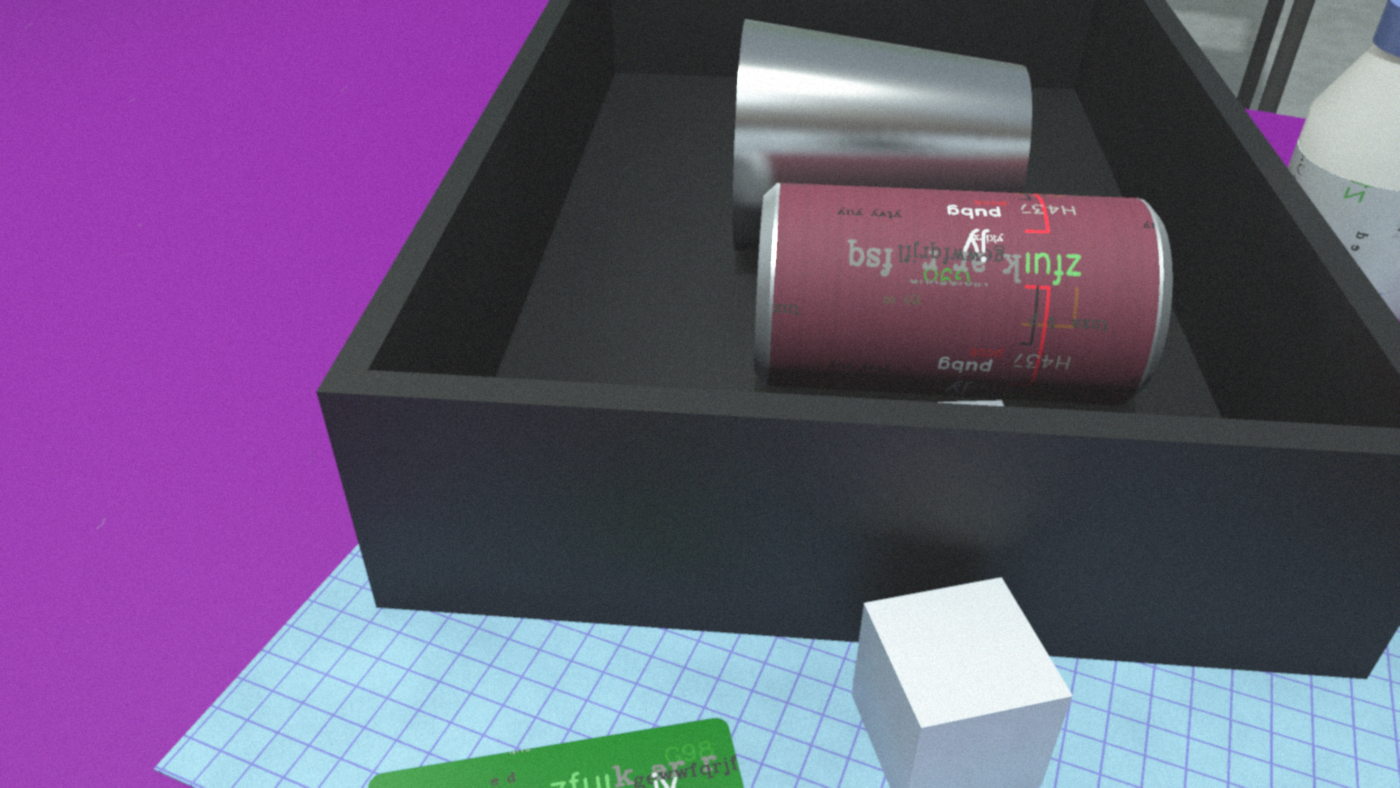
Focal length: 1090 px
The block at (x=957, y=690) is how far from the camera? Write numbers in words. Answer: Twenty-three centimetres.
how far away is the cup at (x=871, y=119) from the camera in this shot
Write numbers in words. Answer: Thirty-eight centimetres.
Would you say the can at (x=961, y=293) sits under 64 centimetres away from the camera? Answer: Yep.
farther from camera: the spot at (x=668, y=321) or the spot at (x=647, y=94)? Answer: The spot at (x=647, y=94).
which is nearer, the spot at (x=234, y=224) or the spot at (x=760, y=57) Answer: The spot at (x=760, y=57).
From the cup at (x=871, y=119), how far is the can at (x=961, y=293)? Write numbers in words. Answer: Nine centimetres.
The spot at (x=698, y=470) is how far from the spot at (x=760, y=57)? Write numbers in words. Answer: Nineteen centimetres.
